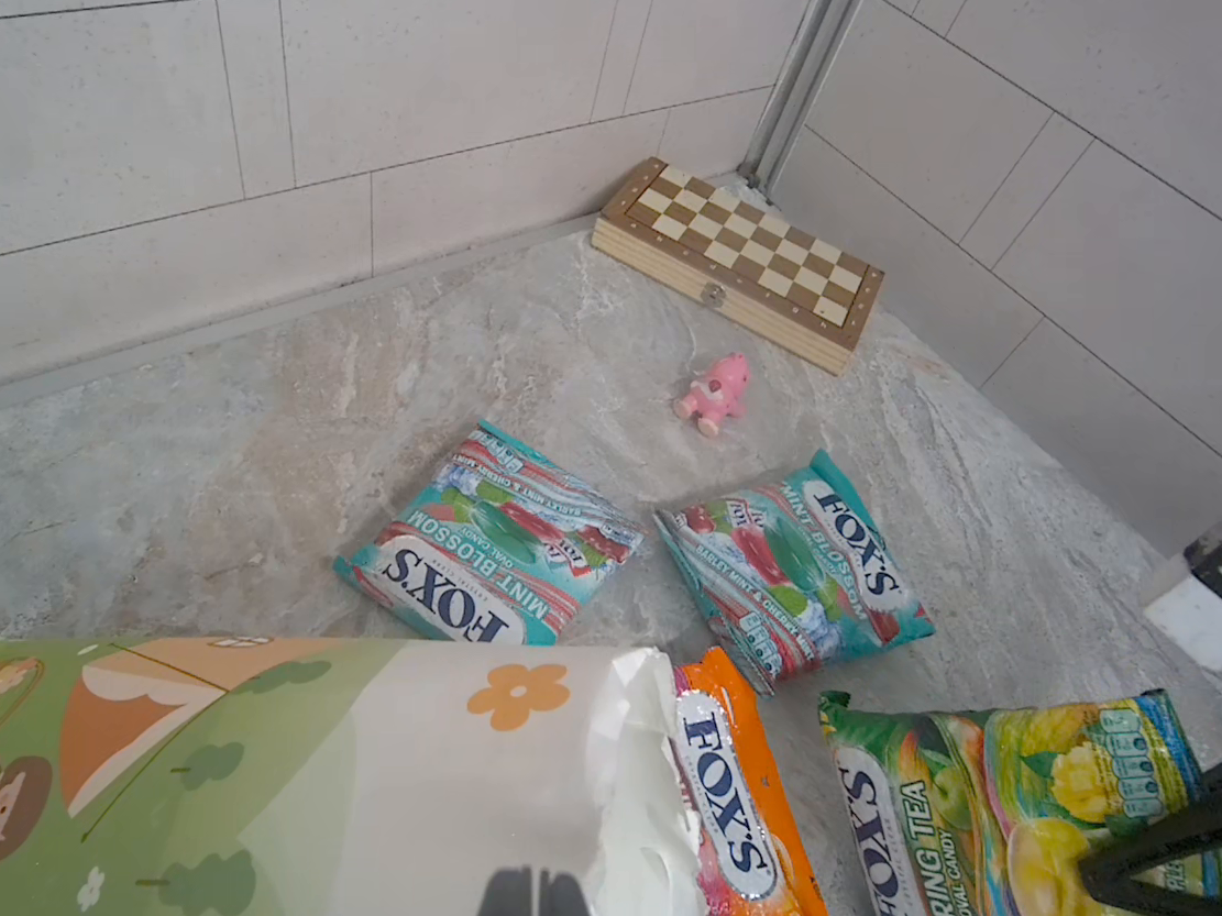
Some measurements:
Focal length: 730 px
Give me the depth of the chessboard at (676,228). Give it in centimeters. about 65.3 cm
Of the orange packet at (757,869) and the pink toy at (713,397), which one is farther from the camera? the pink toy
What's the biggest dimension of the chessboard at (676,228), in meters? about 0.241 m
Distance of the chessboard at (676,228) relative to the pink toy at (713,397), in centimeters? about 18.0 cm
